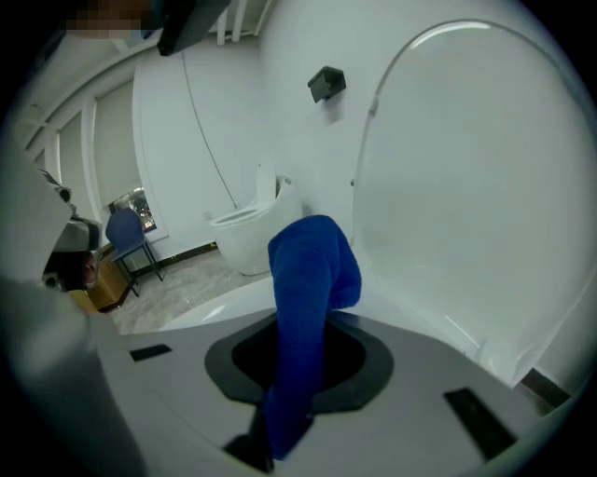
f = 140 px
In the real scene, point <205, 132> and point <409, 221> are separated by 1.894 m, point to point.
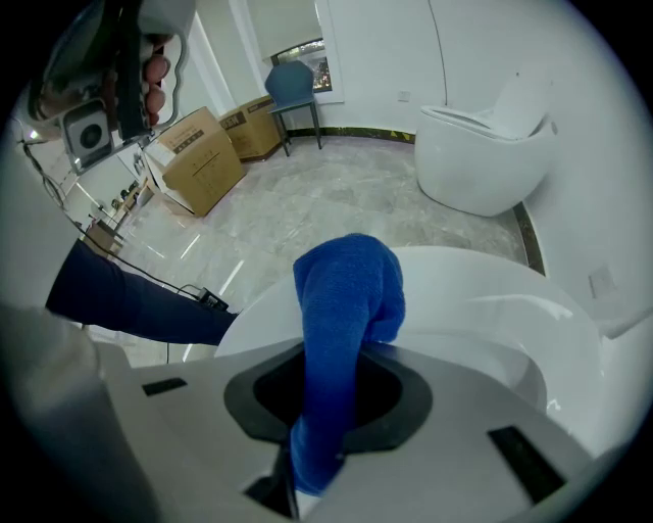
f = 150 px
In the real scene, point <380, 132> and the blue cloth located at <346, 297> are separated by 1.727 m, point to point.
